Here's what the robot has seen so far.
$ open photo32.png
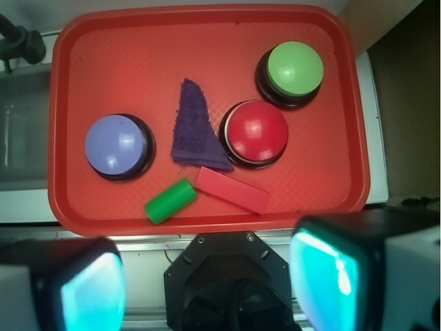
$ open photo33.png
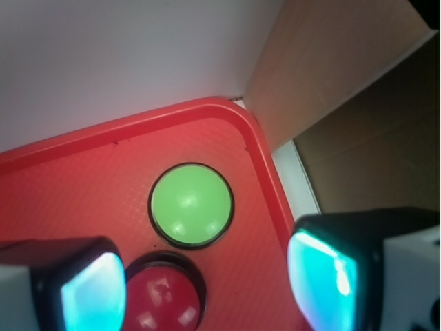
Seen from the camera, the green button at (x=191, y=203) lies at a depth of twenty-one centimetres.
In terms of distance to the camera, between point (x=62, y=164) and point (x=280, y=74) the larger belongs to point (x=62, y=164).
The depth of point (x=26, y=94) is seventeen centimetres.
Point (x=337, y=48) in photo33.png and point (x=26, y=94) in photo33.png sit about twenty-three centimetres from each other.
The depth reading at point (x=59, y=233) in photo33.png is twenty-three centimetres.
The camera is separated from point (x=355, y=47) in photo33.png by eleven centimetres.
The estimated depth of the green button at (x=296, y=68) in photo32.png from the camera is twenty-seven centimetres.
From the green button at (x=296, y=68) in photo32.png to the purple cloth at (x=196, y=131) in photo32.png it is fifteen centimetres.
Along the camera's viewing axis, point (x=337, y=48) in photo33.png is twelve centimetres out.
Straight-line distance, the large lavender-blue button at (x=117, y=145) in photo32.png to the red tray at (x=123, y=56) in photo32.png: fifteen centimetres.
